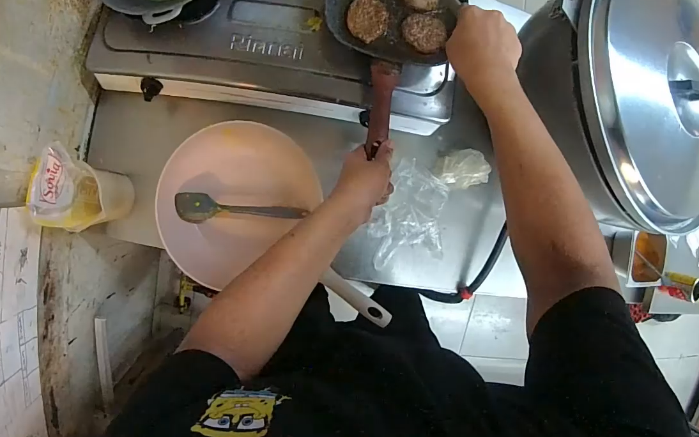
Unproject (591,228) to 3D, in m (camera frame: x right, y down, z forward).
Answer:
(0.254, 0.012, 0.360)

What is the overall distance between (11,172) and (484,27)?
0.725m

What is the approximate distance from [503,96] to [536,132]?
0.175 feet

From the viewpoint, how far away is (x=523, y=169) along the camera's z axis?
0.385 m

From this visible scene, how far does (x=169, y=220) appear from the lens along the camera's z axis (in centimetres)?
70.1

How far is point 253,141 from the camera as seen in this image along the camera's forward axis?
0.733 m

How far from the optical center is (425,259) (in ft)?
2.622

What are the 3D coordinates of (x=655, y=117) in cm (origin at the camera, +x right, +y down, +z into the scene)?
(42.9, -13.9, 41.9)

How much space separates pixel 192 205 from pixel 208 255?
0.366ft

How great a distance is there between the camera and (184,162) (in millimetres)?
688

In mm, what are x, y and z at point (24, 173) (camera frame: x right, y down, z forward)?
(-554, -71, 499)

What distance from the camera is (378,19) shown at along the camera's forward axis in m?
0.607

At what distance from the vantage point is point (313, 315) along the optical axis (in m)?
0.577

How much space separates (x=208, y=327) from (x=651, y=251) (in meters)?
1.074

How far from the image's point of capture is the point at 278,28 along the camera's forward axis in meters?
0.620

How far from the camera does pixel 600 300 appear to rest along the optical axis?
12.61 inches

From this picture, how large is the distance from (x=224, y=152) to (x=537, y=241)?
0.592m

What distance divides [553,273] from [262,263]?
336 millimetres
